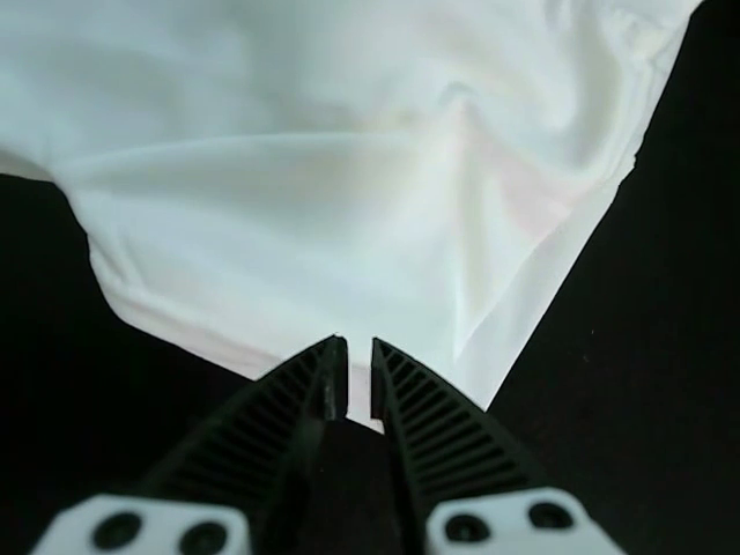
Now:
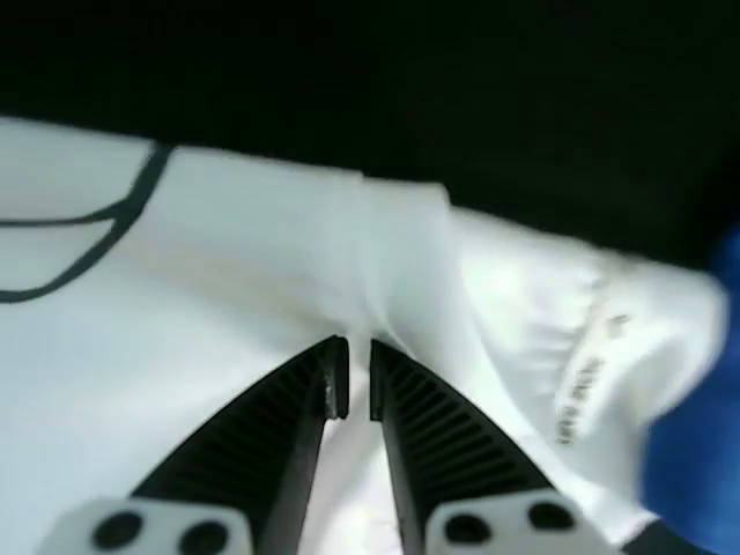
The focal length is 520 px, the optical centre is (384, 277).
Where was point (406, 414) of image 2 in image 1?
on the gripper
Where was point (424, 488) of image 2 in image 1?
on the gripper
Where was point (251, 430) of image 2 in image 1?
on the gripper
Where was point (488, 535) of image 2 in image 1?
on the gripper
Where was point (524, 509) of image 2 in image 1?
on the gripper
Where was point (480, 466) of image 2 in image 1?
on the gripper
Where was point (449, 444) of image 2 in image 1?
on the gripper
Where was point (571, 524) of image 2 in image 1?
on the gripper
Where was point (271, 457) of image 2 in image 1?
on the gripper
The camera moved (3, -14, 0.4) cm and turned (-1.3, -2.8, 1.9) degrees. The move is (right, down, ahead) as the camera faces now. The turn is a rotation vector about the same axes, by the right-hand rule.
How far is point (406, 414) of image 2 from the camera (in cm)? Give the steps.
Match in image 1: it moves with the camera, so can't triangulate
Depth by eye ≈ 10.4 cm
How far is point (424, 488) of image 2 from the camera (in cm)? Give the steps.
Match in image 1: it moves with the camera, so can't triangulate
Depth by eye ≈ 8.7 cm
